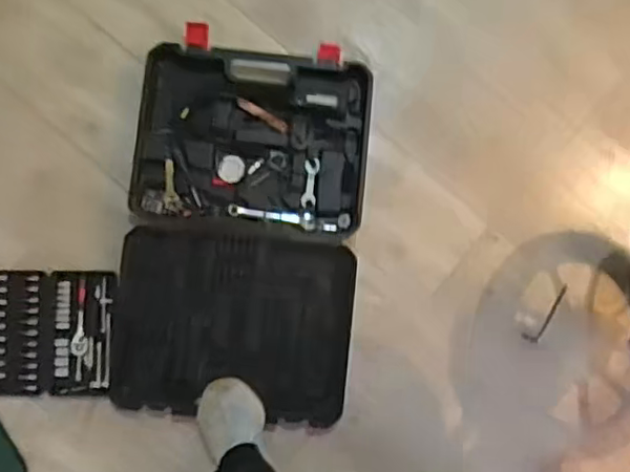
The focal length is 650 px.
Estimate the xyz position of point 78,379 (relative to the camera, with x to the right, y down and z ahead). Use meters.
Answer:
(-0.421, 0.255, 1.156)

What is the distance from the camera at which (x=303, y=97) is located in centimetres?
116.9

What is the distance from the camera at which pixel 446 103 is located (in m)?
1.180

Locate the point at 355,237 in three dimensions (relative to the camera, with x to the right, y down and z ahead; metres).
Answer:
(0.075, 0.003, 1.204)

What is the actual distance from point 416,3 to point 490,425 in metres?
0.805

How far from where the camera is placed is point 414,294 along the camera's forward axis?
1201 mm

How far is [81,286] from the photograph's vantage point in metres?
1.162

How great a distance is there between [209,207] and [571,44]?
28.23 inches

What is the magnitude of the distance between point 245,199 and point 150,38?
339mm

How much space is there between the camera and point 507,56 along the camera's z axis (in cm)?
116.5

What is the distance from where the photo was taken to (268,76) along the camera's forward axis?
1170 millimetres

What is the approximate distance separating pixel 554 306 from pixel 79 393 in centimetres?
88.3

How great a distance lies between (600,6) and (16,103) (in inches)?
42.41

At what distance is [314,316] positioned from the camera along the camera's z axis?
116.0 centimetres

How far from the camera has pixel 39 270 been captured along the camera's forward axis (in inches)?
45.86

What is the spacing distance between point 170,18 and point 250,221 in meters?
0.396

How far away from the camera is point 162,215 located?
1136 mm

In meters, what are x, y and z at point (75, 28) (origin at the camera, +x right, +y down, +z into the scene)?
(-0.445, -0.384, 1.205)
